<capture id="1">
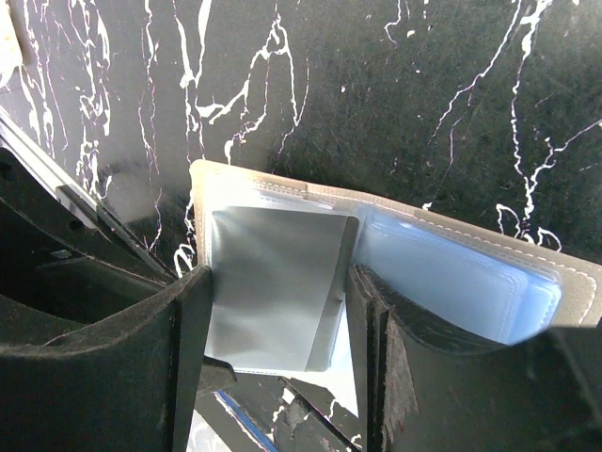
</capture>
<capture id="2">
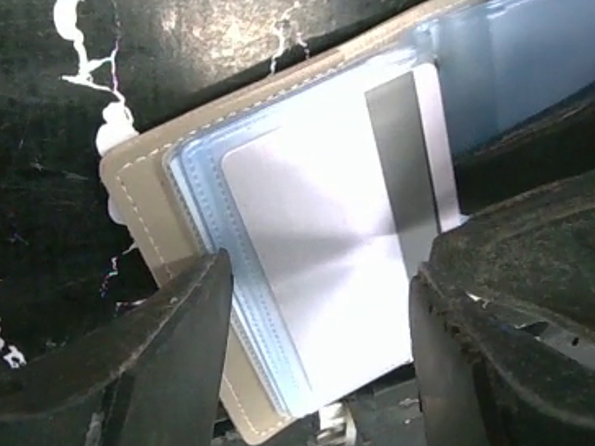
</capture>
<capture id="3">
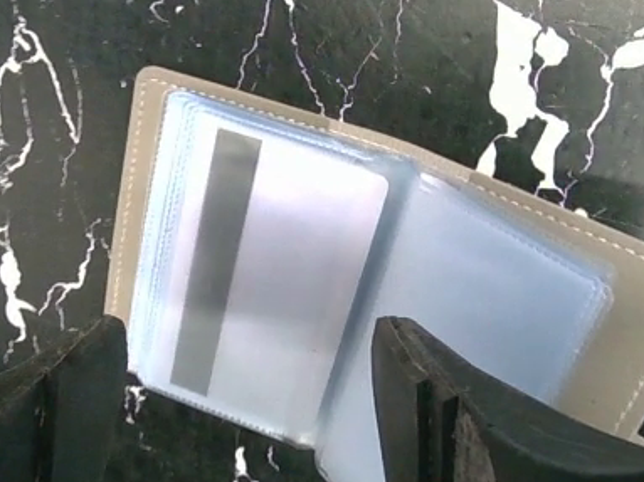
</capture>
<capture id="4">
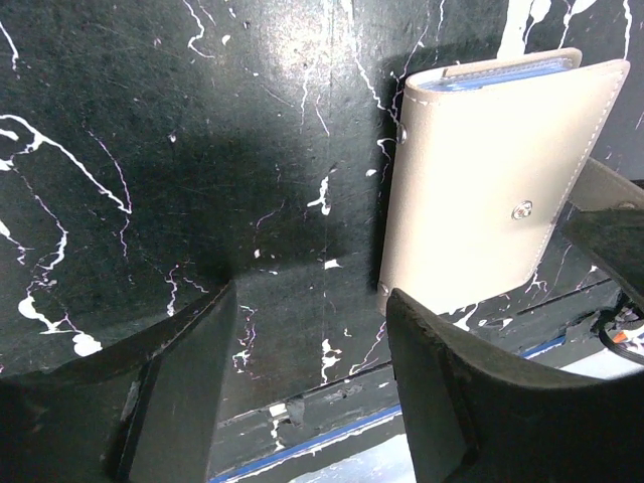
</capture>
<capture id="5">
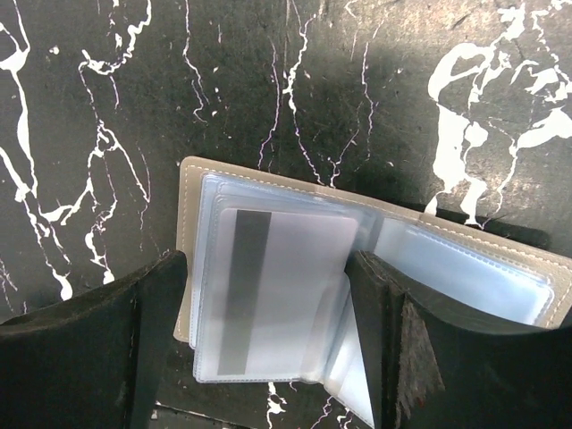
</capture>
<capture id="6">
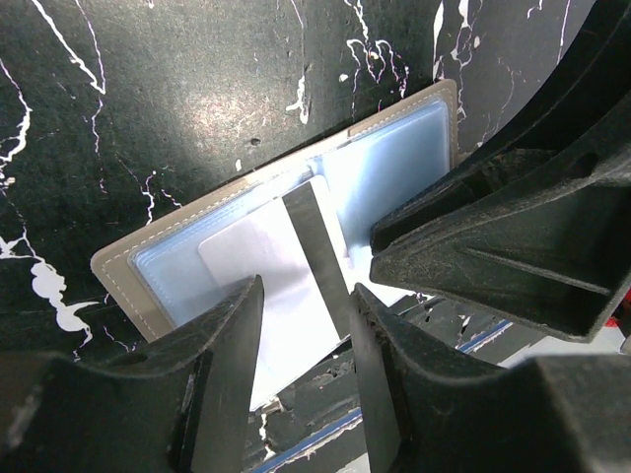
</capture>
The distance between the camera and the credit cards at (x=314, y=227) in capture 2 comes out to 15.3 centimetres.
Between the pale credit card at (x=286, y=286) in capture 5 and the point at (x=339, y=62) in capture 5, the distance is 8.8 centimetres.
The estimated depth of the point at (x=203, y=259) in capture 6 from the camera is 13.7 centimetres.
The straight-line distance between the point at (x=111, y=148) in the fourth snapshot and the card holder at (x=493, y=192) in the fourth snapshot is 12.2 centimetres.
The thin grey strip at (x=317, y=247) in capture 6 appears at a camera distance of 16.0 centimetres.
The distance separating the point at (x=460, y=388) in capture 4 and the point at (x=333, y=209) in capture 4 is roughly 8.5 centimetres.
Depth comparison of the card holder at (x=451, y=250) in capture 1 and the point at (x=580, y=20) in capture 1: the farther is the card holder at (x=451, y=250) in capture 1.
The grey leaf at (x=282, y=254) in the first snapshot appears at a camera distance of 14.2 centimetres.
